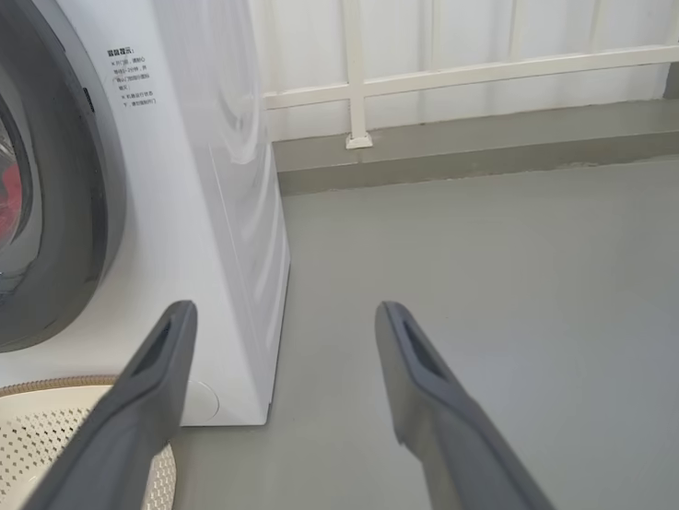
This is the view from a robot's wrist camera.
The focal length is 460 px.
Depth of the white railing at column 511, row 62 from the viewer (inches)? Leave out the unit.
44.4
Between the spot at column 373, row 70 and the white railing at column 511, row 62, how far is it (inches)? Leave out the unit.
12.8
Depth of the spot at column 373, row 70 from the viewer (inches)? Leave out the unit.
44.3
Quick one: depth of the spot at column 329, row 25 (inches)? Leave out the unit.
41.5
Distance from the spot at column 178, row 278 to the spot at column 552, row 53 (inches)? Leave out the unit.
42.9
The spot at column 329, row 25 from the spot at column 228, row 202, distance (inches)? Leave out the unit.
30.2
Please verify whether the lens is less than 19 inches from the spot at column 400, row 192.
No
Let me check the distance from the spot at column 400, row 192 to the spot at column 101, row 344. Use inches. Leave out the unit.
31.6
